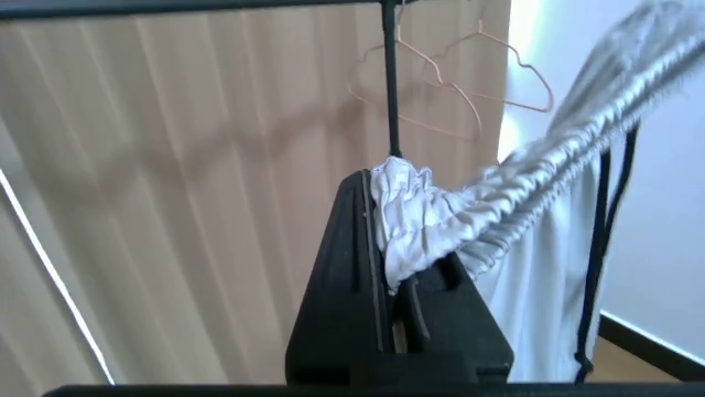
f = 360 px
**Question:** Which of pixel (130, 82) and pixel (235, 294) is at the front, depth-wise?
Options: pixel (130, 82) | pixel (235, 294)
**Answer:** pixel (130, 82)

**Question:** Guess how far pixel (82, 120) is from the lens.
Options: 126.9 cm | 63.0 cm | 255.4 cm
**Answer:** 63.0 cm

**Question:** Please estimate how far pixel (82, 120) lies from pixel (327, 42).
Options: 52.2 cm | 29.0 cm | 93.7 cm
**Answer:** 52.2 cm

**Question:** Give the depth of pixel (153, 371) relative to the camera.
Options: 85.4 cm | 140.0 cm
**Answer:** 85.4 cm

**Question:** Give me the range from the camera to pixel (51, 353).
Options: 35.0 cm | 71.0 cm
**Answer:** 71.0 cm

**Question:** Give me the range from the camera to pixel (293, 212).
Options: 60.6 cm | 39.3 cm | 93.6 cm | 144.5 cm
**Answer:** 93.6 cm

**Question:** How far from the camera would you say pixel (327, 42) is?
Options: 151.7 cm | 82.7 cm | 278.5 cm | 45.1 cm
**Answer:** 82.7 cm

**Question:** Tell me how far it is between pixel (130, 82) and pixel (293, 212).
Options: 45.9 cm | 27.6 cm
**Answer:** 45.9 cm

